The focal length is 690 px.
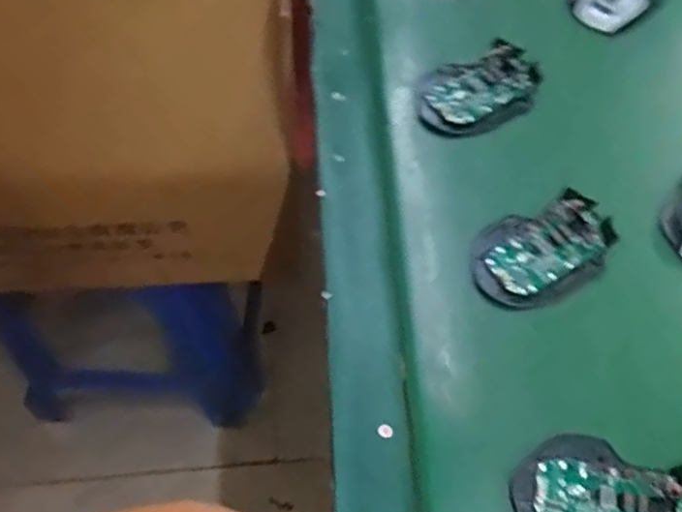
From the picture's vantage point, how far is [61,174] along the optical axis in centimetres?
67.8

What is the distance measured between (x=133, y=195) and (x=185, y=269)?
116 mm

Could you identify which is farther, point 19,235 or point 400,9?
point 19,235

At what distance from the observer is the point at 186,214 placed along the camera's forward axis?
0.736 meters

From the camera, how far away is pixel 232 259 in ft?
2.603

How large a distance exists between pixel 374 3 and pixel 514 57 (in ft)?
0.472

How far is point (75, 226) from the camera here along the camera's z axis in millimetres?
724

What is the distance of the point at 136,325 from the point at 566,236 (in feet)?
2.440

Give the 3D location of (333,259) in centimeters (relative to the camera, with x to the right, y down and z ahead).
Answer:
(-0.4, 0.3, 49.7)

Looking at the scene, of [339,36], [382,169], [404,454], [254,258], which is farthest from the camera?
[254,258]

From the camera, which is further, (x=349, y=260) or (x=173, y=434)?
(x=173, y=434)

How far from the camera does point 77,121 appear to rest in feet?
2.088

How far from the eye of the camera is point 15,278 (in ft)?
2.530

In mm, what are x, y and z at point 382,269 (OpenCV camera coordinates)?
(31, 11, 517)

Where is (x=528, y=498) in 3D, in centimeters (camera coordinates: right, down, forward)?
(11.6, 15.1, 41.3)

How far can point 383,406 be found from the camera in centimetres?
45.1

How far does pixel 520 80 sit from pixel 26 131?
426mm

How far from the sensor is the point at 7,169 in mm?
667

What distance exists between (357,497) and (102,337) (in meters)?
0.745

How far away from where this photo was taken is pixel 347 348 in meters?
0.457

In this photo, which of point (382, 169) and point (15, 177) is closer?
point (382, 169)

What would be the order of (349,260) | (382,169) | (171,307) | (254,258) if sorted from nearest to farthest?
(349,260) → (382,169) → (254,258) → (171,307)

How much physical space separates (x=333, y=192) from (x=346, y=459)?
8.00 inches
